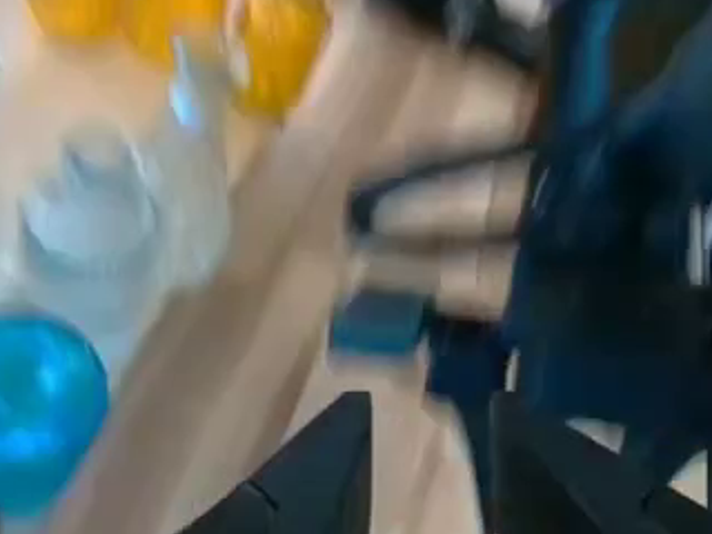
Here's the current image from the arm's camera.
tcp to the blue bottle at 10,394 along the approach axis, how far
The blue bottle at 10,394 is 5.2 inches ahead.
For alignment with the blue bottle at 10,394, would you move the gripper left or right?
That's left.
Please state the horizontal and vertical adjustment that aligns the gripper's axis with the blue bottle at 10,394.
Go 5.6 inches left and 2.5 inches down.
